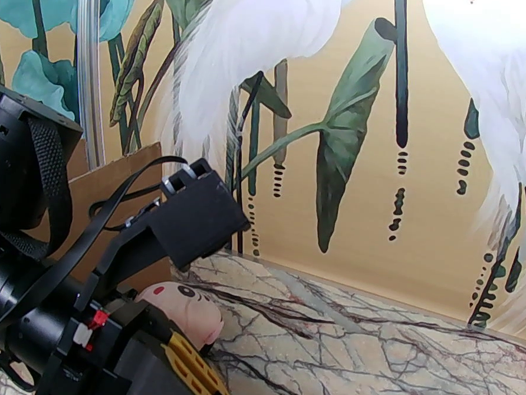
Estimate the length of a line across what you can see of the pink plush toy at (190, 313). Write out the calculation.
Actual span ≈ 9.0 cm
Opposite edges: (154, 284), (218, 336)
Span in pixels = √((218 − 154)² + (336 − 284)²) = 82 px
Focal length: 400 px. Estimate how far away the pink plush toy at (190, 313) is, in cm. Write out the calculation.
Distance from the camera = focal length × actual span ÷ span in pixels = 400 × 9.0 ÷ 82 = 43.9 cm
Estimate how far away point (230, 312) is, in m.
0.540
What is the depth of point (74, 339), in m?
0.148
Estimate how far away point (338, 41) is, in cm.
47.2
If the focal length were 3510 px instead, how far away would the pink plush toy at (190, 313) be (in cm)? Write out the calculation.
Distance from the camera = focal length × actual span ÷ span in pixels = 3510 × 9.0 ÷ 82 = 385.2 cm
